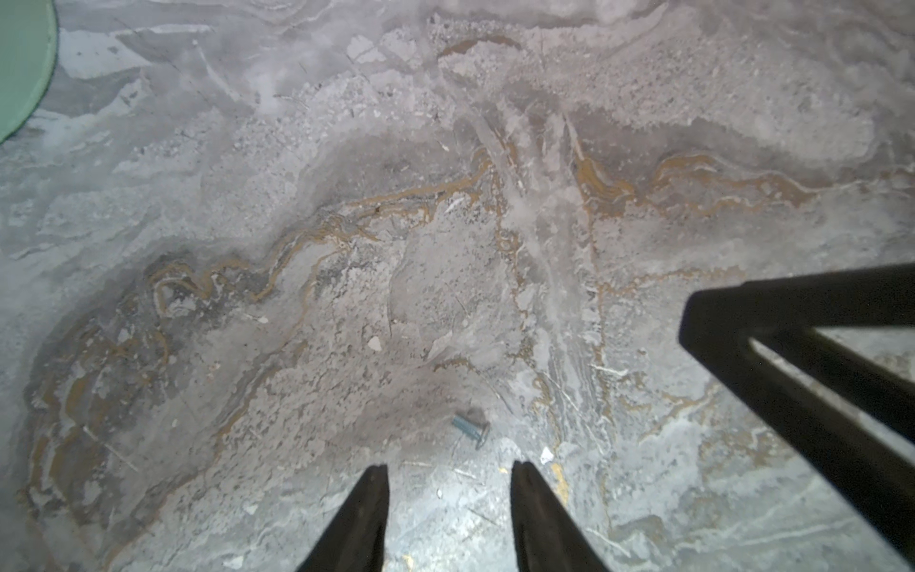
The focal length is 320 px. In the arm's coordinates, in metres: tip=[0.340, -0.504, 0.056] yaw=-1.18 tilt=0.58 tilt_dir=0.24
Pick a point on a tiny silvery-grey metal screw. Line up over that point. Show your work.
Tiny silvery-grey metal screw: at (472, 430)
Where the gripper would land: (441, 435)
Offset right in the picture: about 0.012 m
Offset up in the picture: about 0.001 m
Picture right, in the arm's axes = (cos(yaw), sin(yaw)) = (cos(-1.18), sin(-1.18)) = (0.381, -0.925)
Picture up, in the arm's axes = (-sin(yaw), cos(yaw)) = (0.925, 0.381)
Move = offset right * picture right + offset up * picture up = 0.012 * (0.381, -0.925) + 0.001 * (0.925, 0.381) = (0.005, -0.011) m
Goal = tip + move = (0.340, -0.504) + (0.005, -0.011) = (0.345, -0.515) m
Distance to move = sqrt(0.005^2 + (-0.011)^2) = 0.012 m
Lined up before the move (within 0.02 m)? 0.012 < 0.02, so yes
